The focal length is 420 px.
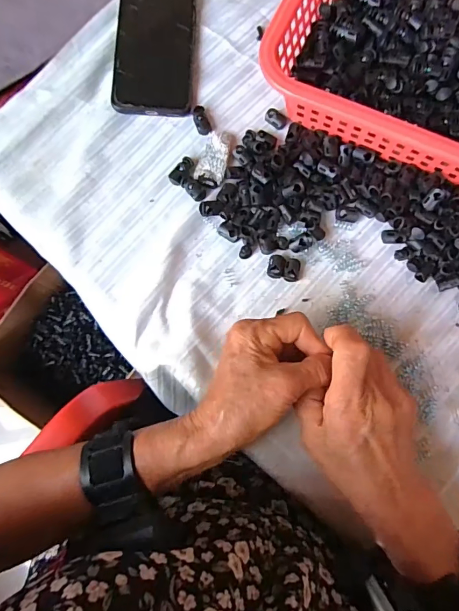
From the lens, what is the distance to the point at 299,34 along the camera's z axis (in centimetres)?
35.9

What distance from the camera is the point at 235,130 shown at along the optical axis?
1.307ft

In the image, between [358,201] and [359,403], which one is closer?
[359,403]

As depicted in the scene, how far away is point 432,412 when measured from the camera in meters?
0.34

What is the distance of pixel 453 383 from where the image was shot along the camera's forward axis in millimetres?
342

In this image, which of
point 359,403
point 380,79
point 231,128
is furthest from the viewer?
point 231,128

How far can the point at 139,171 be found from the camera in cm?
39.6

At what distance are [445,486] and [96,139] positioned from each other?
43.1 cm

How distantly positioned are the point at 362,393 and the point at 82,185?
1.002 ft

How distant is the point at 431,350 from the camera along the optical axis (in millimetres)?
346

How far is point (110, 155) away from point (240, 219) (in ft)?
0.46

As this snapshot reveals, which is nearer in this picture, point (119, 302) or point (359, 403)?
point (359, 403)

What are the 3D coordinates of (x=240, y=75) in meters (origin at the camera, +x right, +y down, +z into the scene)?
(0.012, -0.231, 0.410)

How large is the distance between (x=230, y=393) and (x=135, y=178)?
0.770 ft

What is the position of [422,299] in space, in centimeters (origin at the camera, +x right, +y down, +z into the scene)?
(17.0, -0.6, 35.9)

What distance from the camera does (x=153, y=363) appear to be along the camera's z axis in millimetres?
362

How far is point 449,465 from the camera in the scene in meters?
0.33

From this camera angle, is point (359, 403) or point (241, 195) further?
point (241, 195)

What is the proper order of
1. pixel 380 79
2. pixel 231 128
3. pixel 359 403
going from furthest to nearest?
pixel 231 128, pixel 380 79, pixel 359 403

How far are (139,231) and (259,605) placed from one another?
294mm

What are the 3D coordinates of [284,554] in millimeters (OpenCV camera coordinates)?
(36, 163, 276)

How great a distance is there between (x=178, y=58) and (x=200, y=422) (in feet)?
1.13

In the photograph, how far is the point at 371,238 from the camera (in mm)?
373
